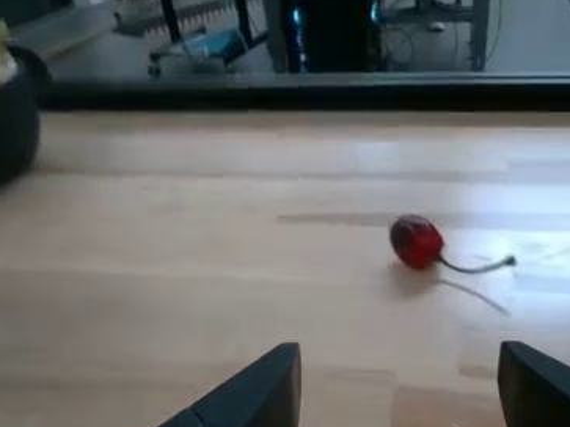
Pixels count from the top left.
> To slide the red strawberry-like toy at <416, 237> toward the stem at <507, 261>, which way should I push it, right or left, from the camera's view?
Right.
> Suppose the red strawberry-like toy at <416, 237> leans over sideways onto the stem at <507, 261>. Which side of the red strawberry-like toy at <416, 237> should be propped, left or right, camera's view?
Right.
